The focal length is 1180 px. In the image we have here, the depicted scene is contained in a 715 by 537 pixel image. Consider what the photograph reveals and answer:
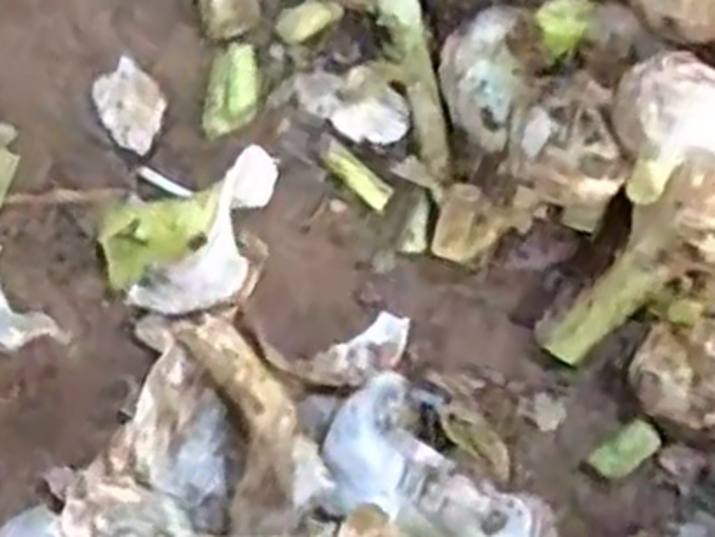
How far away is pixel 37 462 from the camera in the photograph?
1.617 feet

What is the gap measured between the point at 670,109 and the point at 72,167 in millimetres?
252

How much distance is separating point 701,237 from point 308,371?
165 mm

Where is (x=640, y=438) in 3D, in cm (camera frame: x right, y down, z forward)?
(11.8, 7.1, 49.7)

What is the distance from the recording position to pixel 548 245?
0.511 meters

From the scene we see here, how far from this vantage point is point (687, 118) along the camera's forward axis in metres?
0.426

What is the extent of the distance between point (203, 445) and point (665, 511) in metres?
0.194

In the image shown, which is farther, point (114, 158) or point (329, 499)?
point (114, 158)

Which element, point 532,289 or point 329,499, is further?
point 532,289

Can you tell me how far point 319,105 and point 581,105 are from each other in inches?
4.78

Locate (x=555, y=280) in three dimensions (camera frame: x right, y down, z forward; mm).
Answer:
(85, 5, 509)

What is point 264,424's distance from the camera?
47.8cm

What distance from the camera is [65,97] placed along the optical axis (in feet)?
1.686

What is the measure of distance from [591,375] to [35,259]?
0.243 metres

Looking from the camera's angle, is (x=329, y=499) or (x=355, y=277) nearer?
(x=329, y=499)

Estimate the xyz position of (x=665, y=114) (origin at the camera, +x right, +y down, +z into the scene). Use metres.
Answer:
(0.111, -0.056, 0.427)

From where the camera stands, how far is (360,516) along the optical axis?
1.432ft

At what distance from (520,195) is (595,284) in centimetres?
5.7

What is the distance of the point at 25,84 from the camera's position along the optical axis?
0.511 meters

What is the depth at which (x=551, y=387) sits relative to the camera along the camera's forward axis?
50.7 centimetres

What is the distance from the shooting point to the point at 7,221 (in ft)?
1.653
